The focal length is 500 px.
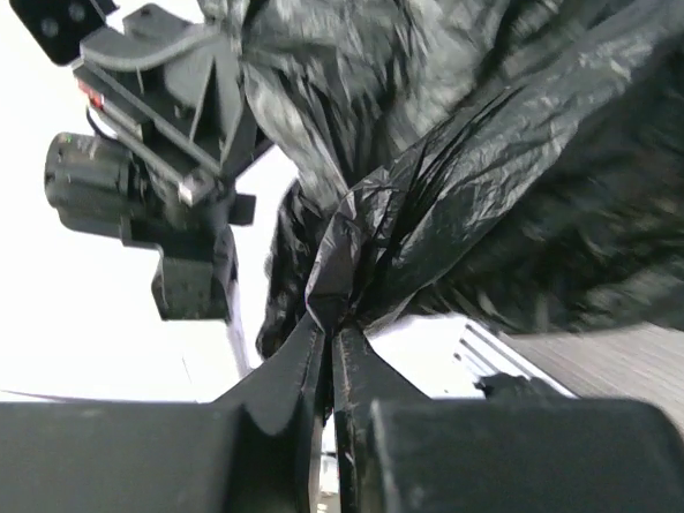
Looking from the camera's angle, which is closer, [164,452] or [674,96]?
[164,452]

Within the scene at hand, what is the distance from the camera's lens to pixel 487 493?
0.100 feet

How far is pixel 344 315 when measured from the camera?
0.414ft

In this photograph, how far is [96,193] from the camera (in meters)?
0.322

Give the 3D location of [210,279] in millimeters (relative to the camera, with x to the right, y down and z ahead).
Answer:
(-98, 17, 371)

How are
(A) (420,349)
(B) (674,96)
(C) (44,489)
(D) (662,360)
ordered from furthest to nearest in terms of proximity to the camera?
1. (A) (420,349)
2. (D) (662,360)
3. (B) (674,96)
4. (C) (44,489)

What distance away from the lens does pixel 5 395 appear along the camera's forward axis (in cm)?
75.3

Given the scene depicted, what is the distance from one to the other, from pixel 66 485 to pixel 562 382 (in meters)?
0.736

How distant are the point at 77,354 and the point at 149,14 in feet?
2.155

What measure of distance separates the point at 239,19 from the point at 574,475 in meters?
0.187

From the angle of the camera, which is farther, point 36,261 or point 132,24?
point 36,261

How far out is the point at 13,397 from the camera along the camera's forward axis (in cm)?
75.5

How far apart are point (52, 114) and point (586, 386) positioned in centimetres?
79.9

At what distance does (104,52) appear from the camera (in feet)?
0.804

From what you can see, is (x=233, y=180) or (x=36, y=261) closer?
(x=233, y=180)

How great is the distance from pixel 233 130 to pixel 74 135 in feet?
0.520

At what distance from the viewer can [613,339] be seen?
24.24 inches

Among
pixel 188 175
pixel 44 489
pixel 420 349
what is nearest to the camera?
pixel 44 489

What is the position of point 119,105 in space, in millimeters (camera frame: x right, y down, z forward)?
(-113, -77, 251)

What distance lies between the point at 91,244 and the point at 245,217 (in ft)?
1.506

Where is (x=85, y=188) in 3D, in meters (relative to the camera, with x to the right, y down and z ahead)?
(-0.166, -0.044, 0.320)

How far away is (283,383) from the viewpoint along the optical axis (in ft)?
0.293

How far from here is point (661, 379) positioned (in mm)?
544
